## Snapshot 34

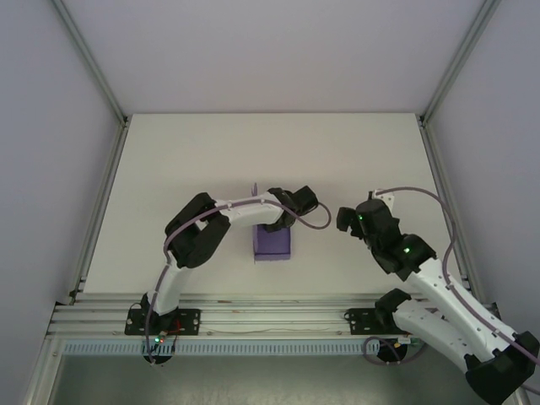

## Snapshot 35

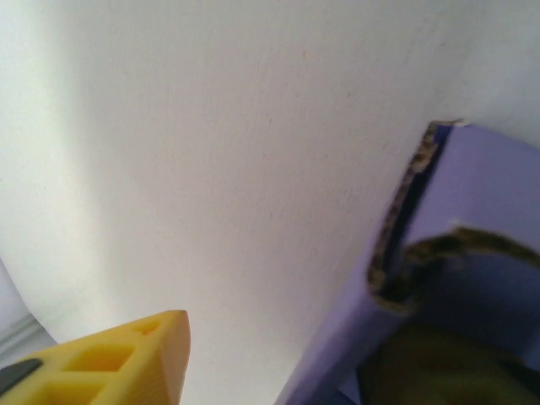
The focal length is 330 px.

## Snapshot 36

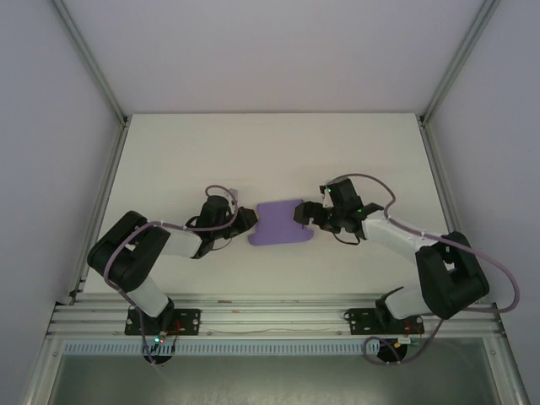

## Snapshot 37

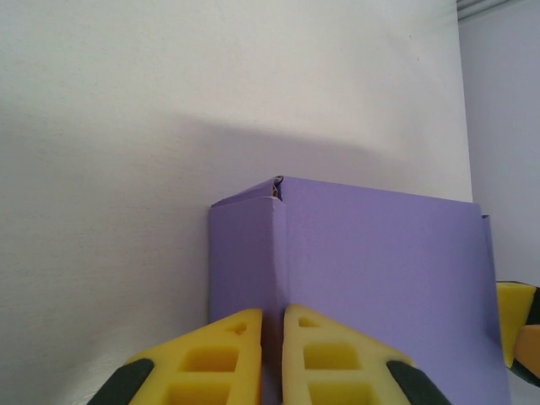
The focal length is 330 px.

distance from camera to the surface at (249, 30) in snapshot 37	15.0 centimetres.
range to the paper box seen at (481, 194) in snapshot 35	5.2 centimetres.
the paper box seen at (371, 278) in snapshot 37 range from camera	12.0 centimetres.
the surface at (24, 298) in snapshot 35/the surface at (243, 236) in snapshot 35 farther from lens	The surface at (24, 298) in snapshot 35.
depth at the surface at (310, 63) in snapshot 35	6.9 centimetres.
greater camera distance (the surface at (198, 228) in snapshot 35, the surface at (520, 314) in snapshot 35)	The surface at (198, 228) in snapshot 35.
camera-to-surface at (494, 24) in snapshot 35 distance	4.9 centimetres.
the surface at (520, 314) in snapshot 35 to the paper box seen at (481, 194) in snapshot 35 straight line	3.1 centimetres.
